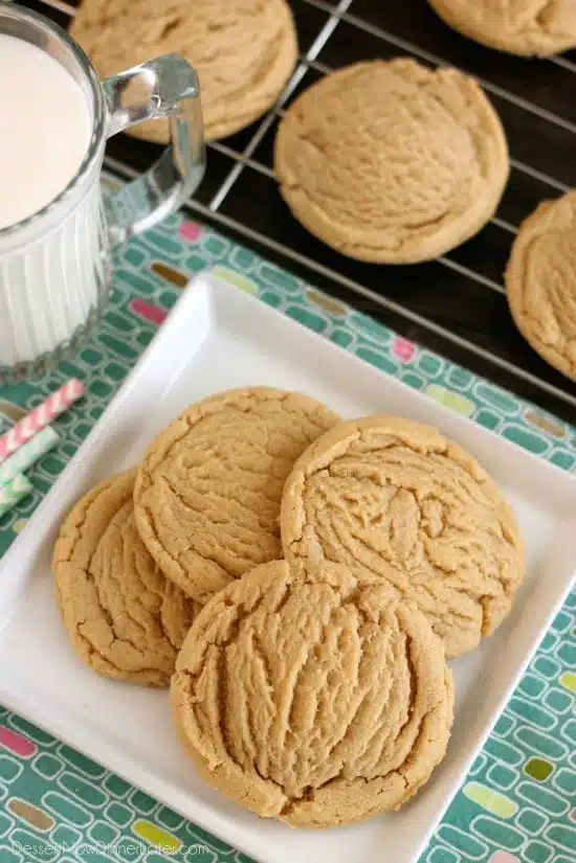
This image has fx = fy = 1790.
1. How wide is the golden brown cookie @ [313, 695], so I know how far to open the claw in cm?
Around 8.3 cm across.
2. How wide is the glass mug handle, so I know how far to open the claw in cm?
Around 3.1 cm across.
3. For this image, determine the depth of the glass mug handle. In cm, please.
The glass mug handle sits about 60.3 cm away.
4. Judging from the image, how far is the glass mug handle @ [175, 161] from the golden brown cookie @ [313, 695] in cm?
Close to 19.2 cm.
